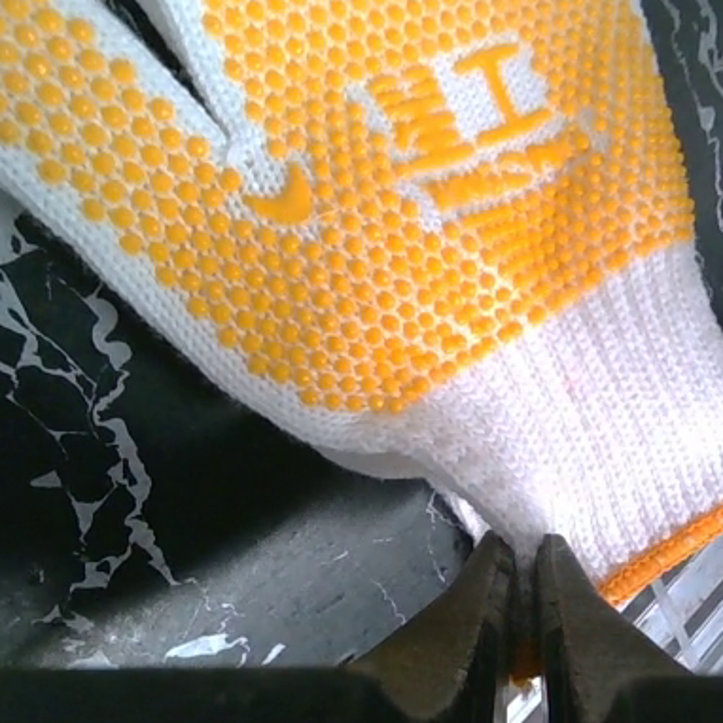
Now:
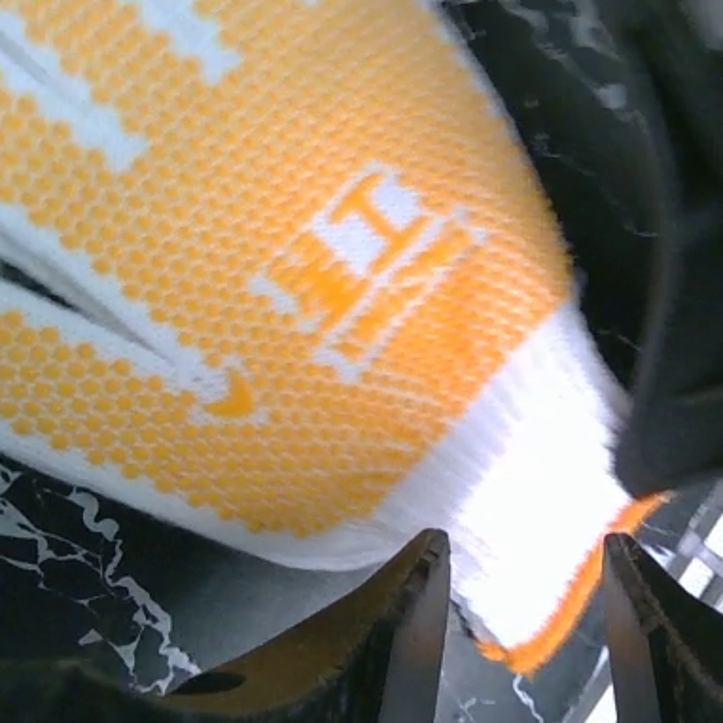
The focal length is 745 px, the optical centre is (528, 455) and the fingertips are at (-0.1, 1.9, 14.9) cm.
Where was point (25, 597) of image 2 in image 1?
out of view
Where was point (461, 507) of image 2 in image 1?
[513, 431]
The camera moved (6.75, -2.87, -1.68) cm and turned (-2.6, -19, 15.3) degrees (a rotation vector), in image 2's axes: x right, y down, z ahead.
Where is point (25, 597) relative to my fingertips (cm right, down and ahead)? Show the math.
Same point in image 1: out of view, so can't triangulate
Estimated depth ≈ 17.0 cm
Right of the camera ≈ -11.7 cm
Down from the camera ≈ 3.3 cm
Offset = (right, down, depth) − fingertips = (-11.7, 3.3, 17.0) − (-0.1, 1.9, 14.9) = (-11.6, 1.4, 2.1) cm
Between the fingers? no
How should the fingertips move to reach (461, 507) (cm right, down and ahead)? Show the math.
Same point in image 1: (513, 431)
Lens distortion: small
With the camera's turn undone = (513, 431) rotated by (2.6, 19, -15.3) degrees = (754, 366)
Shift in x = 754 − 461 = 293 px
Pixels from centre = 754 − 528 = 226 px
Depth = (focal length × move right − pixels from centre × move ahead) / shift = (745 × 6.75 − 226 × (-1.68)) / 293 = (5028.75 − (-379.68)) / 293 = 5408.43 / 293 = 18.5 cm
Right of the camera = (x − centre x) × depth / focal length = (461 − 528) × 18.5 / 745 = -1.7 cm
Down from the camera = (y − centre y) × depth / focal length = (507 − 455) × 18.5 / 745 = 1.3 cm
Offset = (right, down, depth) − fingertips = (-1.7, 1.3, 18.5) − (-0.1, 1.9, 14.9) = (-1.6, -0.6, 3.6) cm
Between the fingers? no
